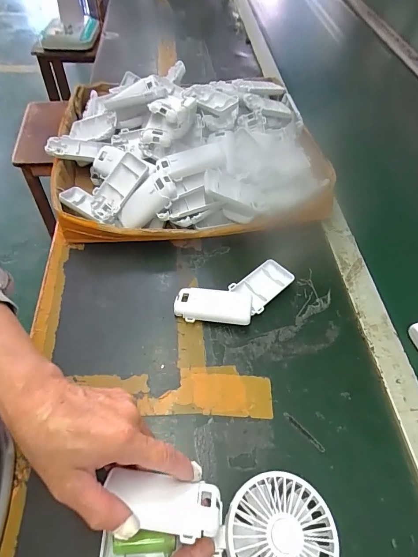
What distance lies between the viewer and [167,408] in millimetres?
362

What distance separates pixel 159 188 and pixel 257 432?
0.31m

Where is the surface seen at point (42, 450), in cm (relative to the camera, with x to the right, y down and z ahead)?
(-11.5, 11.9, 23.7)

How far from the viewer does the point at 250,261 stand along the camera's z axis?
45.8 cm

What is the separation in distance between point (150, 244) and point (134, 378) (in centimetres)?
20.2

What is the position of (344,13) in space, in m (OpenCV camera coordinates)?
(0.568, -1.111, 1.435)

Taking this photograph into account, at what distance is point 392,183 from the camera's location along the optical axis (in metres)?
0.86

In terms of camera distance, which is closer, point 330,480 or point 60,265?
point 330,480

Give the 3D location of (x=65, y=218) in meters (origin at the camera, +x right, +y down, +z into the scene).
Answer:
(-0.185, -0.078, 0.442)

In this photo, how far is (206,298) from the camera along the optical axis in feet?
1.39

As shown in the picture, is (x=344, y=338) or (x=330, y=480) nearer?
(x=330, y=480)

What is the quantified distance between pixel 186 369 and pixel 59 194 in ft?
0.93

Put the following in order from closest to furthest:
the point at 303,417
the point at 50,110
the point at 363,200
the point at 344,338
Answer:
the point at 303,417, the point at 344,338, the point at 363,200, the point at 50,110

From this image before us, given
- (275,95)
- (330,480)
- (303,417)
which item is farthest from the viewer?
(275,95)

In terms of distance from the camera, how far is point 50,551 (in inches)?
11.31

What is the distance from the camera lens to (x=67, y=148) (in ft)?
1.68

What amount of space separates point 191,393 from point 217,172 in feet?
0.90

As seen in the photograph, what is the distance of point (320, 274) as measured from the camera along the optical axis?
1.563 feet

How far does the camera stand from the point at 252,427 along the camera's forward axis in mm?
358

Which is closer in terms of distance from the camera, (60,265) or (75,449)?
(75,449)

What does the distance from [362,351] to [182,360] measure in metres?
0.21

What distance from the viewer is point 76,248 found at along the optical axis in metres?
0.48

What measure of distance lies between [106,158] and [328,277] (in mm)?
357
